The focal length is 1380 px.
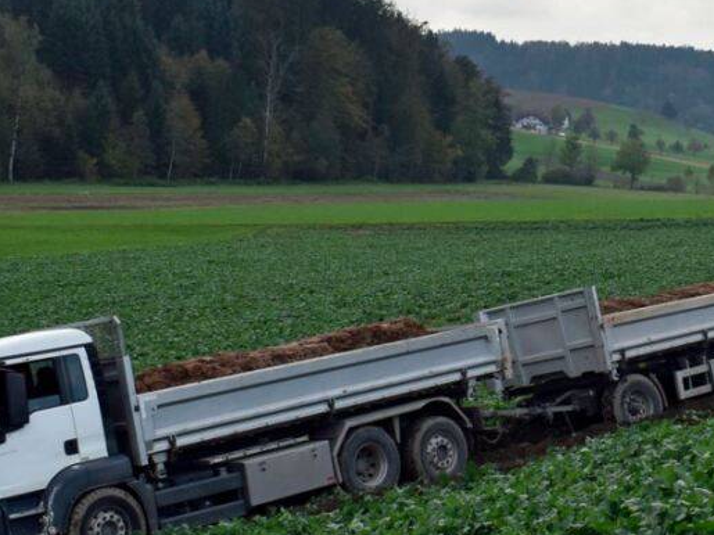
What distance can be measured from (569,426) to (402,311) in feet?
56.2

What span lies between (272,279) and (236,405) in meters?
30.6

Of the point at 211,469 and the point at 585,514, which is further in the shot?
the point at 211,469

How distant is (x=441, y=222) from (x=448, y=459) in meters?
61.8

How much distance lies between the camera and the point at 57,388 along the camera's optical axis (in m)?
15.4

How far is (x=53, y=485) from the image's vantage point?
14923 millimetres

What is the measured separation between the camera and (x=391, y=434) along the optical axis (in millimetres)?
18225

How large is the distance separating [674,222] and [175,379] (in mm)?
66008

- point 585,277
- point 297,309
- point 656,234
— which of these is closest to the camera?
point 297,309

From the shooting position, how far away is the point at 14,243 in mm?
63064

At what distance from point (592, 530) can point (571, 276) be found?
33173 mm

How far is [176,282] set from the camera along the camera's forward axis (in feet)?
151

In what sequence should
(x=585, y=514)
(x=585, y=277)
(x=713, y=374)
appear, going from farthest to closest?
(x=585, y=277), (x=713, y=374), (x=585, y=514)

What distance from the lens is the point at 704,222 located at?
7967 centimetres

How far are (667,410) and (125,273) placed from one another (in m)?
30.2

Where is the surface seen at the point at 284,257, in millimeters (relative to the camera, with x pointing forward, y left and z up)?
(57192, 2994, 430)

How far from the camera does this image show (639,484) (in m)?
13.1

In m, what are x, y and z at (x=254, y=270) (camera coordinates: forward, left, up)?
(50.38, 3.76, -0.13)

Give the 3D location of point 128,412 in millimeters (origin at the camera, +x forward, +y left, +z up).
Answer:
(15569, 2601, -1648)

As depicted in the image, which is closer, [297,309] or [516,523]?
[516,523]

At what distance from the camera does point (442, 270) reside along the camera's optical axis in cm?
4872

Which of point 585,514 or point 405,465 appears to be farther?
point 405,465

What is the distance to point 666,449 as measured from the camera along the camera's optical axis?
15587 millimetres
